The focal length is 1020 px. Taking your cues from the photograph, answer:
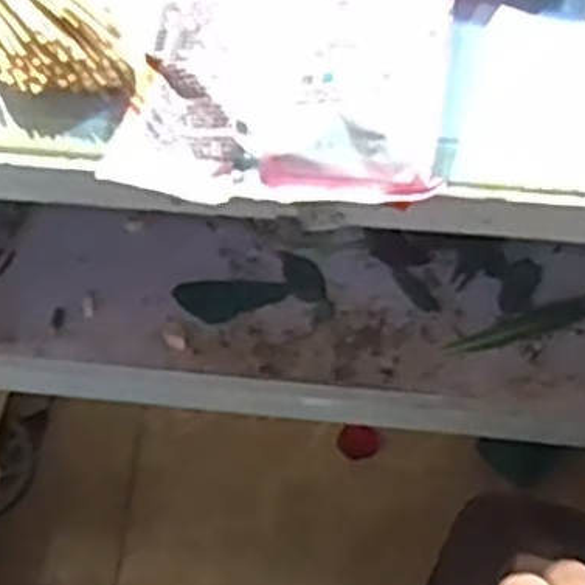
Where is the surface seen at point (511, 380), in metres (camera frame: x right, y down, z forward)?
(0.113, 0.046, 0.521)

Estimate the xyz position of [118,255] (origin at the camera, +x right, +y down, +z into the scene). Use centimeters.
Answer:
(-9.8, -2.1, 58.3)

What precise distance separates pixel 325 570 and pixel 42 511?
0.329 metres

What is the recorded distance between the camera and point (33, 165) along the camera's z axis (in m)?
0.409

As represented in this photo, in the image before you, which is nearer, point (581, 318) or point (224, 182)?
point (224, 182)

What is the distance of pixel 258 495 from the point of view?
1.083m

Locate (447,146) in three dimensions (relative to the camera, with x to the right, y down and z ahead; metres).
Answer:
(0.060, -0.056, 0.393)

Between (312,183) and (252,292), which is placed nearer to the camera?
(312,183)

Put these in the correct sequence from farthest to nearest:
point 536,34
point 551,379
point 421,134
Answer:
1. point 551,379
2. point 536,34
3. point 421,134

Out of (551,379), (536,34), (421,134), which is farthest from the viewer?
(551,379)

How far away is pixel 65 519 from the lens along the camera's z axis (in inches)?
45.17

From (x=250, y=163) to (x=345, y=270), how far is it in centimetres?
19.0

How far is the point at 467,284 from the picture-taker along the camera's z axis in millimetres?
547

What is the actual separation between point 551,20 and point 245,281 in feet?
0.723

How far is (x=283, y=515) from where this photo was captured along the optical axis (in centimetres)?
107.6

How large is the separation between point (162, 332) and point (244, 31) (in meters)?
0.205

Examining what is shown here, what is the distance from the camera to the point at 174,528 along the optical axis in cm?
109.0

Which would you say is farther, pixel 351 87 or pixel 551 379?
pixel 551 379

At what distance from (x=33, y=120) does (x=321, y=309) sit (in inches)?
7.65

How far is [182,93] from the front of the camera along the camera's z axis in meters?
0.397

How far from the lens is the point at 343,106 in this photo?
37.3 cm

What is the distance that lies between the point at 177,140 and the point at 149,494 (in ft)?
2.554

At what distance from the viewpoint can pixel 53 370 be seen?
0.560m
